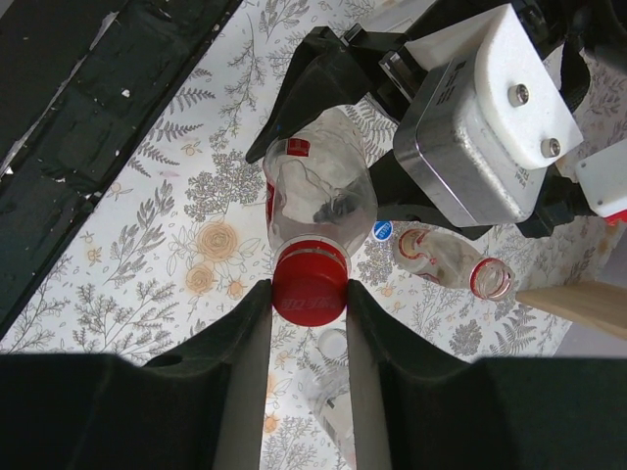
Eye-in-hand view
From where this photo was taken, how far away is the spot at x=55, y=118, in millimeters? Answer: Around 317mm
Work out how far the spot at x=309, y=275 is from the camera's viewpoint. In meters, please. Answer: Around 0.136m
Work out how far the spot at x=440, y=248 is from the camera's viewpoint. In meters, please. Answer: Around 0.404m
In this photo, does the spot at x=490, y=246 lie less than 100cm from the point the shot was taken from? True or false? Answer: True
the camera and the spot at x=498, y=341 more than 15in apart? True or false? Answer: True
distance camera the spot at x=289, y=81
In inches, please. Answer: Around 8.9in
